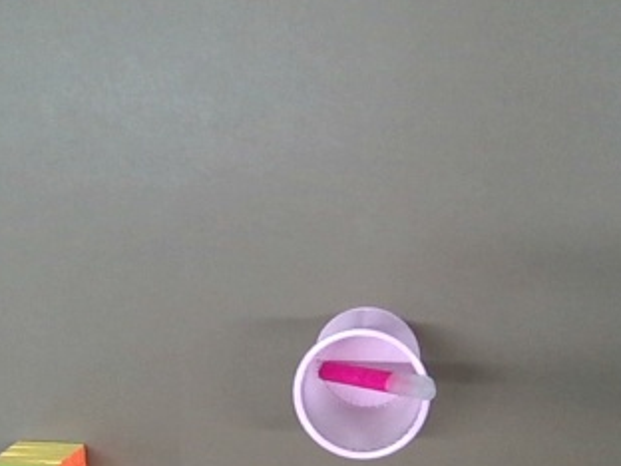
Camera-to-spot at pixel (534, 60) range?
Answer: ~22.2 inches.
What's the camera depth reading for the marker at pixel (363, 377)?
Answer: ~21.3 inches.
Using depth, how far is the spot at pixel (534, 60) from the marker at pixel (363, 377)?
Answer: ~10.2 inches.
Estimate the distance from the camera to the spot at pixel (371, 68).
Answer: ~22.8 inches.
